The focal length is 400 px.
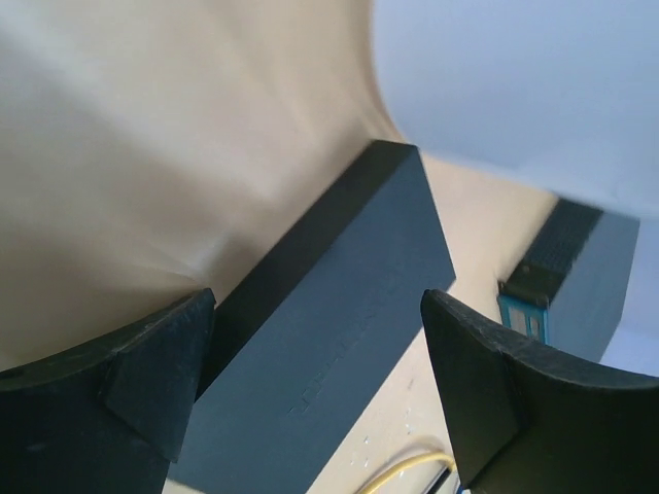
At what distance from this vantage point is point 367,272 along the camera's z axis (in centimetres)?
17.5

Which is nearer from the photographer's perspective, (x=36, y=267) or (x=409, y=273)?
(x=36, y=267)

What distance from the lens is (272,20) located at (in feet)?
0.44

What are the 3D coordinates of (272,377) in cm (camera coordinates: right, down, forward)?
(-2.3, 4.8, 15.4)

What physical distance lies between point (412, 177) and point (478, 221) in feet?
0.44

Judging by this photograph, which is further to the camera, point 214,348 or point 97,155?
point 214,348

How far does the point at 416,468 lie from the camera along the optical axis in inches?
13.83

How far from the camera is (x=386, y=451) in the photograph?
0.30 metres

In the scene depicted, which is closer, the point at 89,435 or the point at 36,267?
the point at 89,435

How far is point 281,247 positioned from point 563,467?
0.12m

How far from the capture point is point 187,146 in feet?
0.42

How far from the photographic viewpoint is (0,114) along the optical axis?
9.5 centimetres

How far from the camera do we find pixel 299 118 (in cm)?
15.5

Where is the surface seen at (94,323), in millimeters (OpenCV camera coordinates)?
(-74, 22, 124)

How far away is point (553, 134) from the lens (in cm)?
11.7

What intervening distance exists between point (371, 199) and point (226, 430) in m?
0.10

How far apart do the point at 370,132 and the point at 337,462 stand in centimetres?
20.1

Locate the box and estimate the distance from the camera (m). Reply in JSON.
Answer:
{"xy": [340, 340], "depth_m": 0.176}
